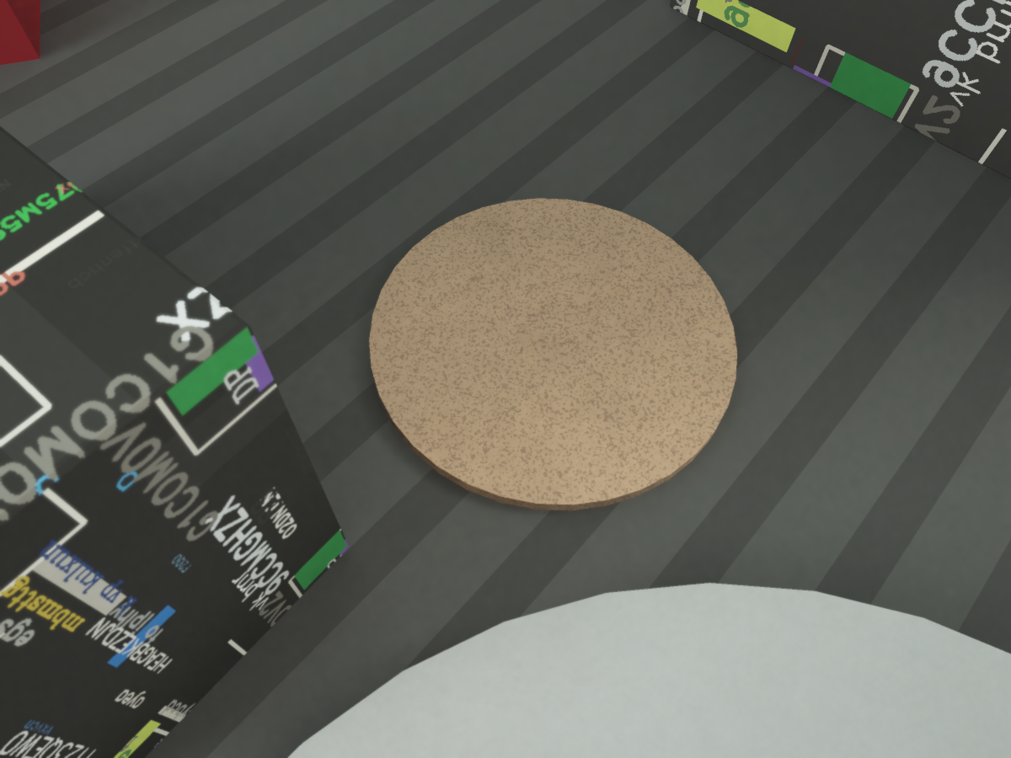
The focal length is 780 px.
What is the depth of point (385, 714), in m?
0.155
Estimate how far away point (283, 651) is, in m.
0.179
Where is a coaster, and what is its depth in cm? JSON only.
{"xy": [553, 354], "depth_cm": 21.8}
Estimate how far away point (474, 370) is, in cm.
21.5
